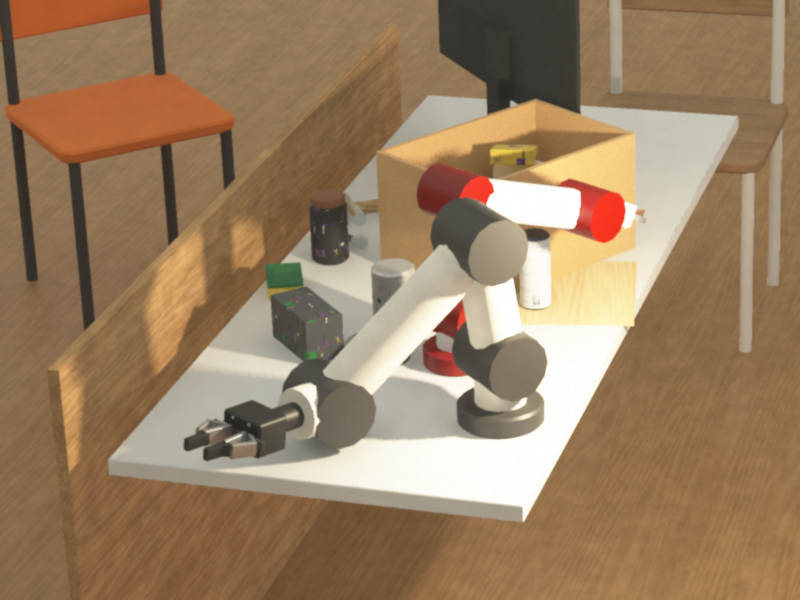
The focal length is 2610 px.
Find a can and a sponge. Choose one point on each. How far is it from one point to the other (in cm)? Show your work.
Can: pixel (536, 271), depth ~ 443.3 cm
Sponge: pixel (283, 277), depth ~ 456.7 cm
Difference in the image plane ~ 43.6 cm
Depth difference = 456.7 - 443.3 = 13.4 cm
Straight-line distance = sqrt(difference in the image plane**2 + depth difference**2) = sqrt(43.6**2 + 13.4**2) = 45.6 cm
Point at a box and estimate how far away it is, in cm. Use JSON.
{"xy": [307, 324], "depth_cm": 427.3}
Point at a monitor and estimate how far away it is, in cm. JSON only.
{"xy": [516, 48], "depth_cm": 497.1}
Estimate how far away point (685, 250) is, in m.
6.429
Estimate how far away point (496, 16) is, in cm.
502.7
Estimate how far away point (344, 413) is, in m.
3.970
